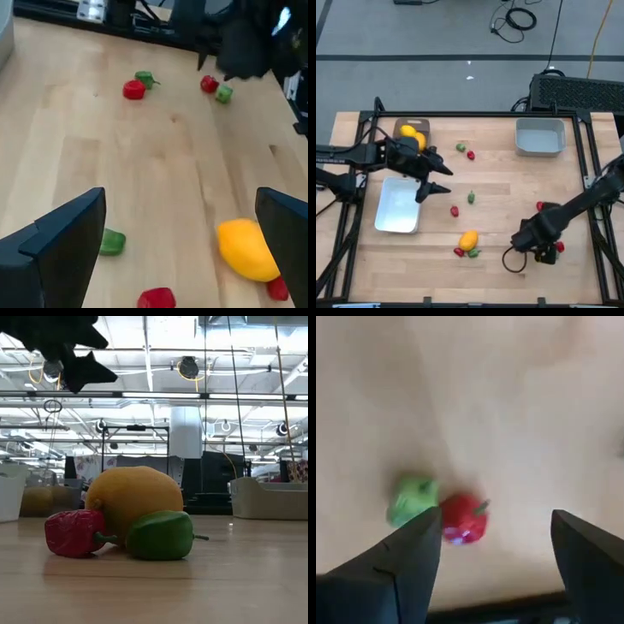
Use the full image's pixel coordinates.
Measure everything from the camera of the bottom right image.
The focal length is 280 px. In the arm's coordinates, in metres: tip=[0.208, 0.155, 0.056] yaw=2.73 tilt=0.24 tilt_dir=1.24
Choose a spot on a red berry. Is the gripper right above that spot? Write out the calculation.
Red berry: pixel (465, 517)
Where the gripper would land: (489, 441)
Gap right in the picture ≈ -0.014 m
Gap up in the picture ≈ -0.041 m
Picture right, in the arm's axes = (cos(yaw), sin(yaw)) = (cos(2.73), sin(2.73)) = (-0.916, 0.400)
Picture up, in the arm's axes = (-sin(yaw), cos(yaw)) = (-0.400, -0.916)
Move = gap right × picture right + gap up × picture up = -0.014 × (-0.916, 0.400) + (-0.041) × (-0.400, -0.916) = (0.029, 0.032) m
New position = tip + move = (0.208, 0.155) + (0.029, 0.032) = (0.237, 0.187) m
Length of the move = √(0.029² + 0.032²) = 0.043 m
Lined up (within 0.02 m)? 0.043 ≥ 0.02, so no
